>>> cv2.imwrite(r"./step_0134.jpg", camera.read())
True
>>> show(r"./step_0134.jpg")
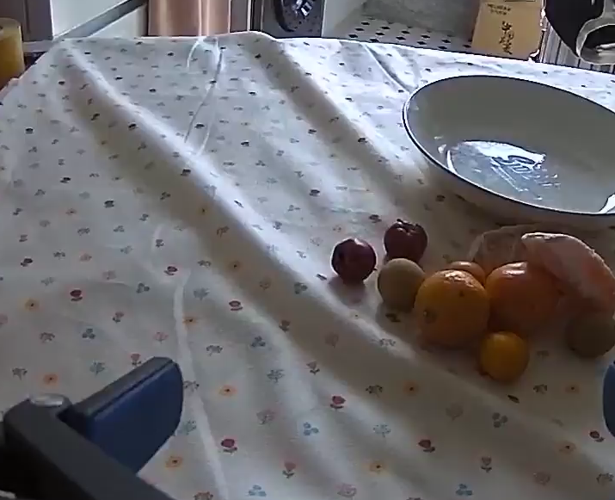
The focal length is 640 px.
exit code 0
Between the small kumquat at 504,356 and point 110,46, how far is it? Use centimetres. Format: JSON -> {"result_cm": 50.8}
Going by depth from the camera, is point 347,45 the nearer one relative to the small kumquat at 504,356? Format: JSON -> {"result": false}
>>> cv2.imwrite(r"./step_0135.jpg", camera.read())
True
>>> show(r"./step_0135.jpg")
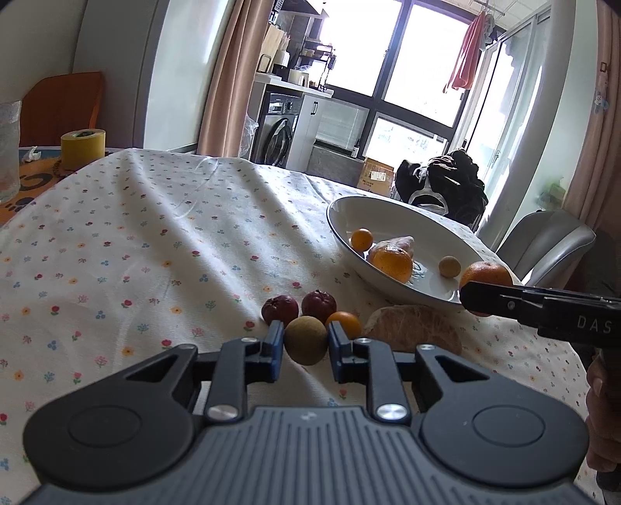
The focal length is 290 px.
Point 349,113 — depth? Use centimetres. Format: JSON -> {"result_cm": 257.8}
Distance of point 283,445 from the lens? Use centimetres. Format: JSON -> {"result_cm": 4.9}
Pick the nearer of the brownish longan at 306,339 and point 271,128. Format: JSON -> {"result": "brownish longan at 306,339"}
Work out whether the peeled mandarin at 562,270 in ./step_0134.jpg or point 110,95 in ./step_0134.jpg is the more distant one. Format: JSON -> {"result": "point 110,95 in ./step_0134.jpg"}
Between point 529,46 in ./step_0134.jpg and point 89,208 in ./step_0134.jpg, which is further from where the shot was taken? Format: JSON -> {"result": "point 529,46 in ./step_0134.jpg"}
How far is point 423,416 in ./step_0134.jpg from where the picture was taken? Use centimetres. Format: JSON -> {"result_cm": 29.0}
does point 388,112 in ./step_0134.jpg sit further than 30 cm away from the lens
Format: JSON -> {"result": true}
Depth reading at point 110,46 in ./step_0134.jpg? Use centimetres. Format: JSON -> {"result_cm": 61.7}
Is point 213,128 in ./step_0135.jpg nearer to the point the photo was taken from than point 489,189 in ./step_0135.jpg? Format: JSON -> {"result": true}
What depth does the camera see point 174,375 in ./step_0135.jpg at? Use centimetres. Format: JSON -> {"result_cm": 7.2}
